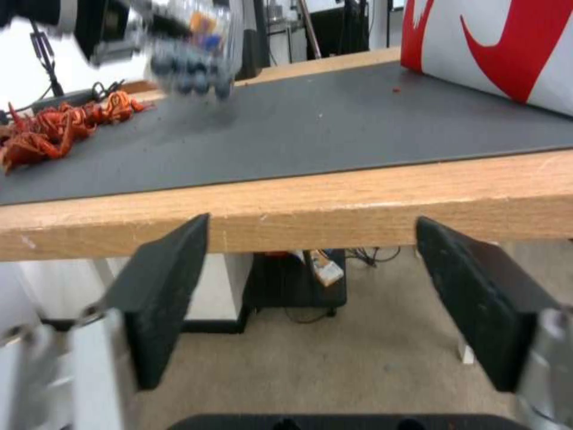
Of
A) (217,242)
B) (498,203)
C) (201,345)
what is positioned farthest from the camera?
(201,345)

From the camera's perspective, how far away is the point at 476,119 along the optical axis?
0.802ft

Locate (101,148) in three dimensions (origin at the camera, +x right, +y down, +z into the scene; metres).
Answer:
(-0.235, -0.064, 0.364)

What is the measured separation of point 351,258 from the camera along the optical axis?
1428 mm

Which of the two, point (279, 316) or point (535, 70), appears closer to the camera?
point (535, 70)

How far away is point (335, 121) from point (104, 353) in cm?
27.2

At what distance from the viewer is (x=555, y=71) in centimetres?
21.7

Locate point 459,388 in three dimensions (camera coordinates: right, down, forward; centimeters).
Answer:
(53.7, 40.4, 90.0)

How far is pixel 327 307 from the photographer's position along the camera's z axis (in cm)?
114.5

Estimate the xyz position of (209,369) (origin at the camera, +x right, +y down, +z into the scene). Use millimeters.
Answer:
(-286, 424, 1068)

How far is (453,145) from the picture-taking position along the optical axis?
212mm

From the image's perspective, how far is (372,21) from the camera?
227.1 centimetres

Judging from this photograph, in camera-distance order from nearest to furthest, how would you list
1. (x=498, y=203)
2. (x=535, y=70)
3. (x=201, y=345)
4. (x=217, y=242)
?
1. (x=498, y=203)
2. (x=217, y=242)
3. (x=535, y=70)
4. (x=201, y=345)

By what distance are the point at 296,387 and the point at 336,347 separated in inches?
7.47

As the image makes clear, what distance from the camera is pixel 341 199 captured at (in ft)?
0.59

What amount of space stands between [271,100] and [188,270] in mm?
356

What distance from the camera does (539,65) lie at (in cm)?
22.7

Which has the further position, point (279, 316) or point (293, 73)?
point (279, 316)

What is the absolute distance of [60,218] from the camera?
0.22 m

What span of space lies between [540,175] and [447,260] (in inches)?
4.33

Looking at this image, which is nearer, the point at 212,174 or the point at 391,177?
the point at 391,177

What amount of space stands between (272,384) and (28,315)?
110.8cm

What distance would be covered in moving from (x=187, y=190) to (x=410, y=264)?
1315mm
